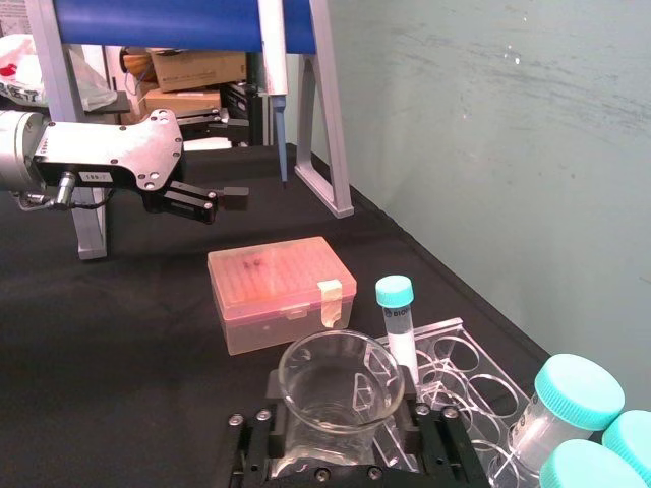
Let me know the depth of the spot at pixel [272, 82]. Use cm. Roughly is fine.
about 45 centimeters
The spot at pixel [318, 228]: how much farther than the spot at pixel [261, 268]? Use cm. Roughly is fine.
about 17 centimeters
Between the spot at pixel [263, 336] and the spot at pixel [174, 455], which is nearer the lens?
the spot at pixel [174, 455]
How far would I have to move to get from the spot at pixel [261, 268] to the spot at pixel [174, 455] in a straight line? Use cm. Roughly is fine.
about 16 centimeters
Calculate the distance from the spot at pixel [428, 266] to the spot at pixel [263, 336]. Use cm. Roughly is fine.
about 23 centimeters
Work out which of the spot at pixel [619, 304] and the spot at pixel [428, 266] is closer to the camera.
the spot at pixel [428, 266]
